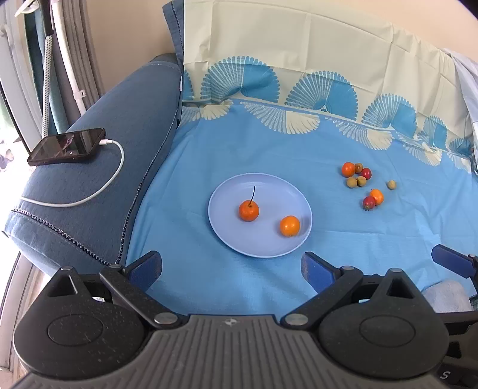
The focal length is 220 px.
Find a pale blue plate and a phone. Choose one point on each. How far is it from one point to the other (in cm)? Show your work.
Pale blue plate: pixel (259, 238), depth: about 37.9 cm
Phone: pixel (75, 146), depth: about 27.9 cm
Offset across the image: about 33.1 cm
Depth offset = 37.9 - 27.9 = 10.0 cm
Distance = sqrt(offset across the image^2 + depth offset^2) = sqrt(33.1^2 + 10.0^2) = 34.6 cm
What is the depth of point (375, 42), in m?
0.475
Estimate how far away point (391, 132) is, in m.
0.625
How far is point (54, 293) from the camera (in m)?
0.065
